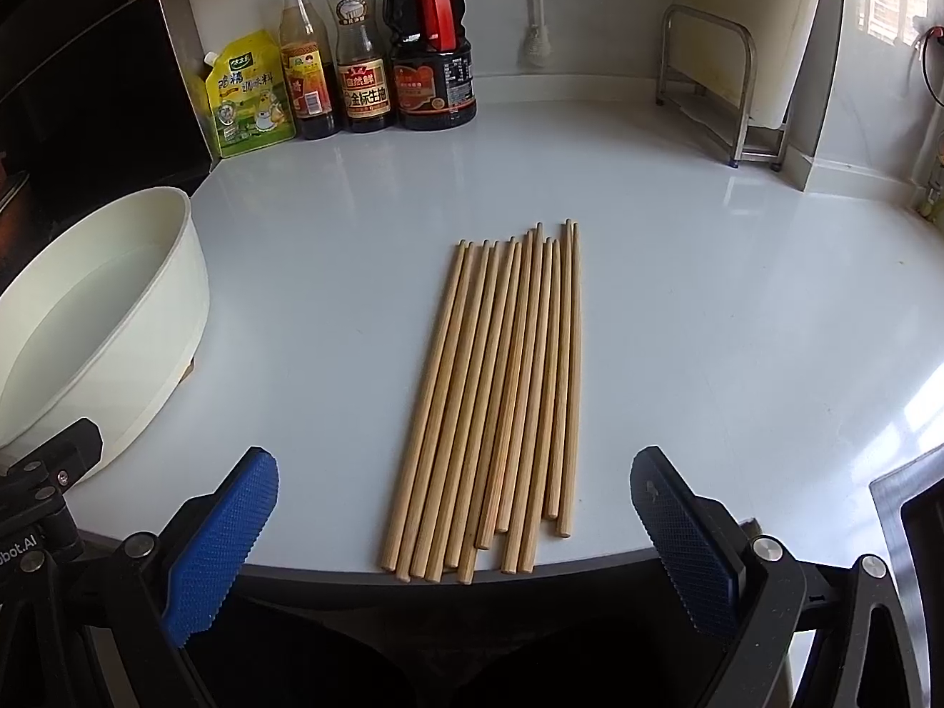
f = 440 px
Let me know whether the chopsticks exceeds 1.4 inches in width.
yes
